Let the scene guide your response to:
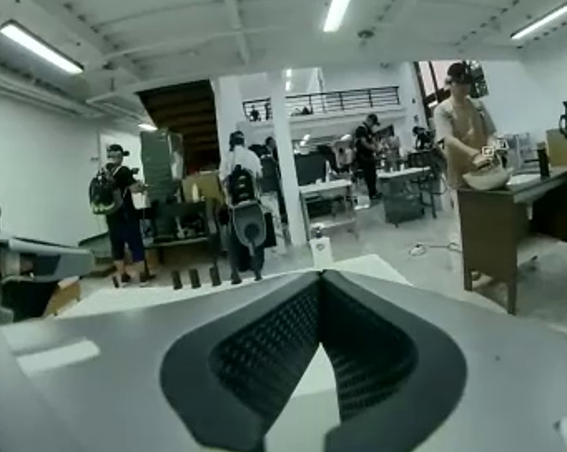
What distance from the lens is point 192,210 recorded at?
3.154m

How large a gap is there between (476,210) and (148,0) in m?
3.221

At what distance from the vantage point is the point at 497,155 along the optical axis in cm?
113.8

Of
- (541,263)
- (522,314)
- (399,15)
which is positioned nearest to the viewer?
(522,314)

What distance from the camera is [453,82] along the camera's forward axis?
1266mm

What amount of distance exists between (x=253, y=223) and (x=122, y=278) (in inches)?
72.20

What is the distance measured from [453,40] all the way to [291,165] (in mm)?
3473

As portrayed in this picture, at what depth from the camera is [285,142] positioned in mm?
3292

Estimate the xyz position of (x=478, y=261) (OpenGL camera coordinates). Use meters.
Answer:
(1.237, -0.309, -1.389)

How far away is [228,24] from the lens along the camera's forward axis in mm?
2234

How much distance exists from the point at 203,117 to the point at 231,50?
4.936ft

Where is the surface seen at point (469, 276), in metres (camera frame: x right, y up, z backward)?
(1.265, -0.432, -1.518)

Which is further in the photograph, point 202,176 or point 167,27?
point 202,176

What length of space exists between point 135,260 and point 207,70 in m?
2.619

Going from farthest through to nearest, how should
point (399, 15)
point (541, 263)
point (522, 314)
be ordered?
1. point (399, 15)
2. point (541, 263)
3. point (522, 314)

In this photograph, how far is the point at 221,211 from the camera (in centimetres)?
371.1

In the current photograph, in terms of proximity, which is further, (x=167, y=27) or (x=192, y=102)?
(x=192, y=102)

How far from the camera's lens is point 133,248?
9.329 feet

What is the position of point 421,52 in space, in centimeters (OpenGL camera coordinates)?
(222.4, 272.7, -297.7)

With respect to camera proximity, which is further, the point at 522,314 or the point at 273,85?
the point at 273,85

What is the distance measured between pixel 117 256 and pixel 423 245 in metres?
3.482

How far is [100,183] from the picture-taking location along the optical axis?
2.441m

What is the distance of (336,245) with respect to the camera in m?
3.231
